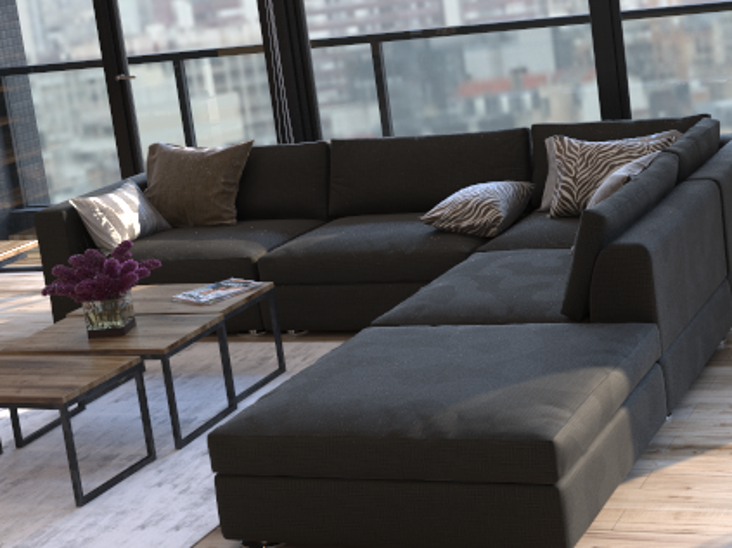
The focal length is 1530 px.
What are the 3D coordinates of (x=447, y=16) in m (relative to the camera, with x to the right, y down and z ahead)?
(0.38, -1.20, 7.10)

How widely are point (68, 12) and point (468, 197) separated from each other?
2.86 metres

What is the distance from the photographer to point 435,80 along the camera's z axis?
23.6 ft

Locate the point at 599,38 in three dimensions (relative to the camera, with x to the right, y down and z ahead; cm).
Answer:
(105, -105, 677)

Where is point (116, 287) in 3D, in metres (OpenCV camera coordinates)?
(-0.84, 0.04, 5.27)

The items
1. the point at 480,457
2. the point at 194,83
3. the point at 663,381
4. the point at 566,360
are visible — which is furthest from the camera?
the point at 194,83

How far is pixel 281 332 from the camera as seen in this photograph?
21.1ft

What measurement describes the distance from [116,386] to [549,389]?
2.42 m

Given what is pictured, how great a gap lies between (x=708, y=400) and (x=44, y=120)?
4505mm

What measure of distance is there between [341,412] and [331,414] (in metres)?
0.03

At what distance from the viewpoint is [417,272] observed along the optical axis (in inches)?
237

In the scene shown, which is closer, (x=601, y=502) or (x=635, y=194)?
(x=601, y=502)

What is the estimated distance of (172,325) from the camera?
5343 millimetres

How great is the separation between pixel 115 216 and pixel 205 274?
586mm

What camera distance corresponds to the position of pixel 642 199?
494cm

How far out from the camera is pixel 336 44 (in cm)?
738

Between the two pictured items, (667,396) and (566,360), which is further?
(667,396)

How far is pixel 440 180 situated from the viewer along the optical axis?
6.64 meters

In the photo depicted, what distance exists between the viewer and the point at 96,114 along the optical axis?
806 cm

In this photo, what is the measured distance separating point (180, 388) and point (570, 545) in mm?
2369

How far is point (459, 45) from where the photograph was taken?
23.3 feet

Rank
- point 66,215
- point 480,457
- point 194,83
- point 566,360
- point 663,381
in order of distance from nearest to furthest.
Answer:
point 480,457 → point 566,360 → point 663,381 → point 66,215 → point 194,83

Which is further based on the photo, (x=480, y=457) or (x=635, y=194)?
(x=635, y=194)
